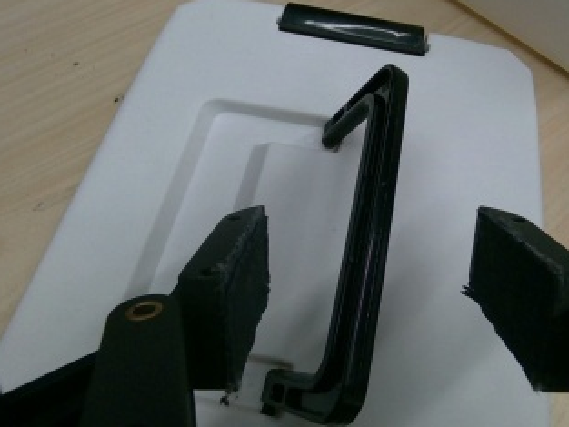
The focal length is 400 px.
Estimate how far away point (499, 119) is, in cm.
17.2
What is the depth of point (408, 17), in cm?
23.0
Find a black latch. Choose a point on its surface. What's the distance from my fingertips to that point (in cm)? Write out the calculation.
Where the fingertips would meet: pixel (370, 235), depth: about 11.4 cm
Black latch: pixel (353, 28), depth: about 18.3 cm
Ahead = object depth - fingertip depth = 18.3 - 11.4 = 6.9 cm
Right of the fingertips: about -0.2 cm
Down from the fingertips: about -9.2 cm
Total distance = sqrt(ahead^2 + right^2 + down^2) = sqrt(6.9^2 + (-0.2)^2 + (-9.2)^2) = 11.5 cm
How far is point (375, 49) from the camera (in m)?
0.182
